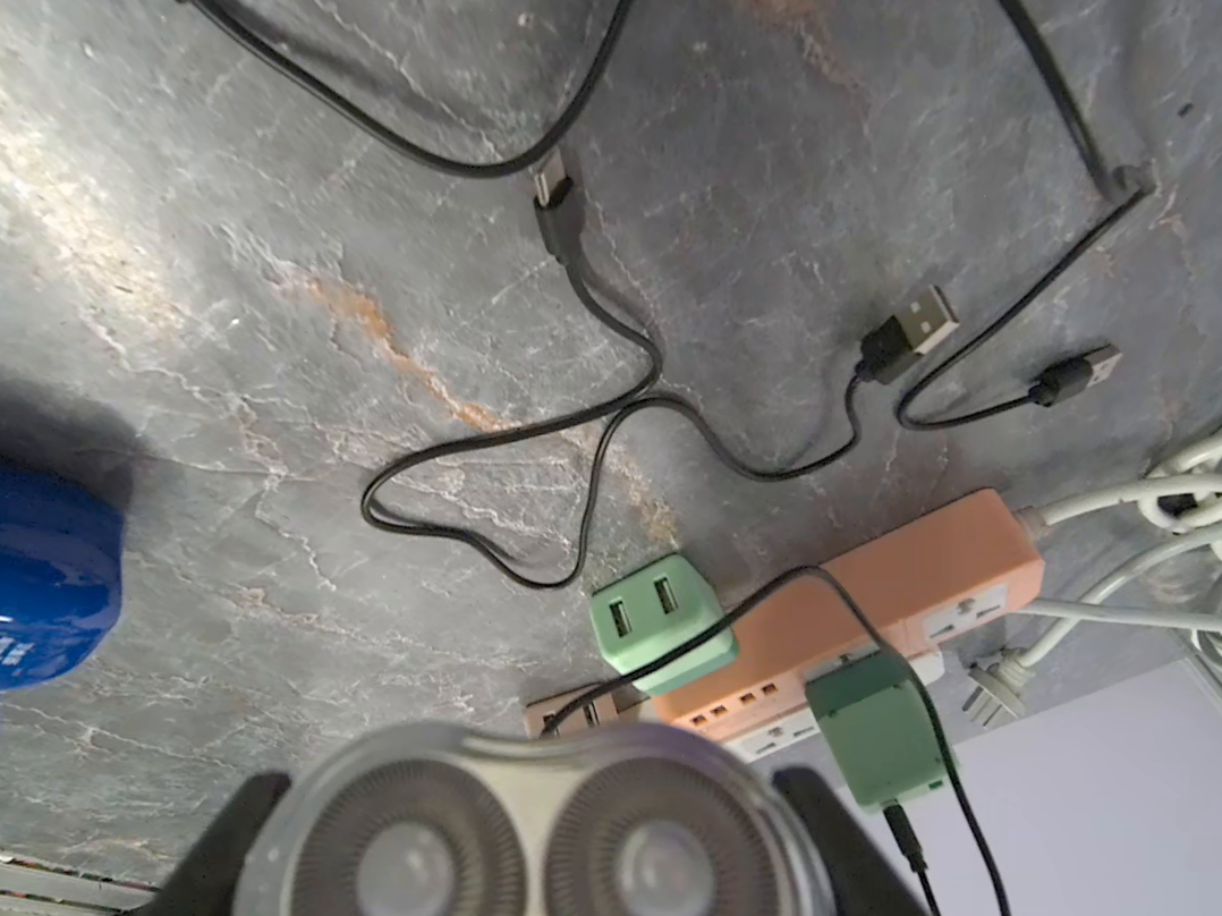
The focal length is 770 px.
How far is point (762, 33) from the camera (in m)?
0.14
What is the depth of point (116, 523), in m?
0.18
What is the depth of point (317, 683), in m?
0.28
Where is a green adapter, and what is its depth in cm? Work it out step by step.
Location: (866, 698)
Opposite edges: (831, 751), (925, 711)
Span in the image = sqrt((925 - 831)**2 + (751 - 711)**2) = 102 px
Actual span ~ 3.9 cm
Distance from the camera = focal length * actual span / span in the image = 770 * 3.9 / 102 = 29.4 cm
